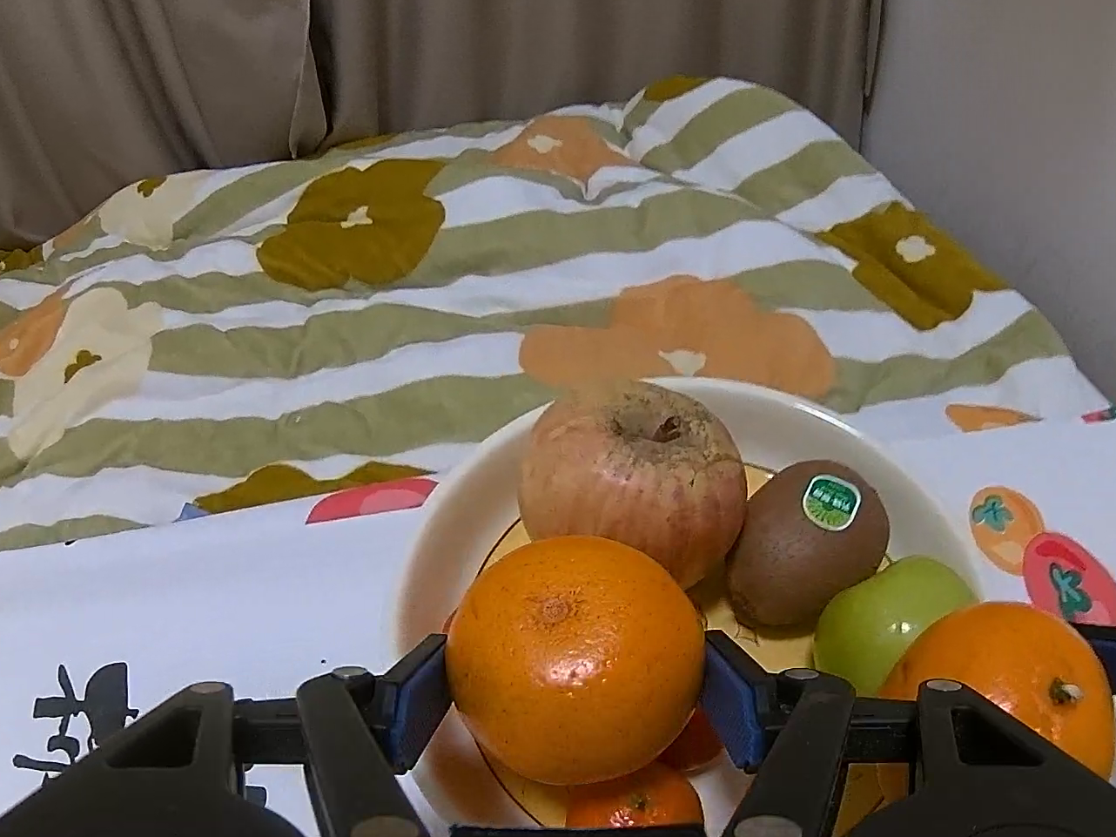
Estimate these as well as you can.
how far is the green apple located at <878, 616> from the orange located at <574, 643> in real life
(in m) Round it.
0.09 m
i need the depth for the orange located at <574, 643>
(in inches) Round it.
5 in
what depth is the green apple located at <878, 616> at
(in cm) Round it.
16 cm
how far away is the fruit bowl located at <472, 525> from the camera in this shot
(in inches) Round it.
9 in
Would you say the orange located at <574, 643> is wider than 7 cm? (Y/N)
N
